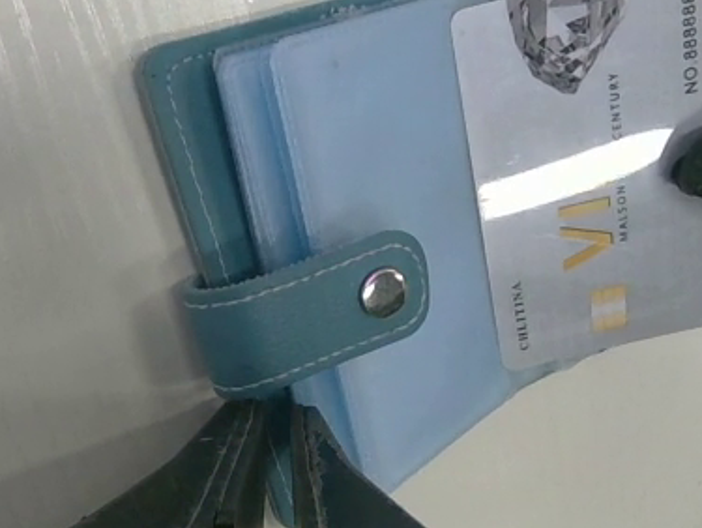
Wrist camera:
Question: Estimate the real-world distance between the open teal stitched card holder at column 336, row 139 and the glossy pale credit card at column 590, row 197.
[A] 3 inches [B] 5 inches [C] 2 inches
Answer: A

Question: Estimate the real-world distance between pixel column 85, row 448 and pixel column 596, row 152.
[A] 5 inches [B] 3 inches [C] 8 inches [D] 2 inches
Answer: A

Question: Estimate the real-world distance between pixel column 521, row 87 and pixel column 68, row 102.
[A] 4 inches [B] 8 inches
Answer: A

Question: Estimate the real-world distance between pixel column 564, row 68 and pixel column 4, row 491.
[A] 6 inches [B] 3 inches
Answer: A

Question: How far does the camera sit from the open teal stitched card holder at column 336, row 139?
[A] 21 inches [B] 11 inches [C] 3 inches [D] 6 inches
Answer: D

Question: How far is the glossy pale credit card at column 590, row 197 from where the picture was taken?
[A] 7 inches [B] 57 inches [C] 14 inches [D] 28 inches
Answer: A

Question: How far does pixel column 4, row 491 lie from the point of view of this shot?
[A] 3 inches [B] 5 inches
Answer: B

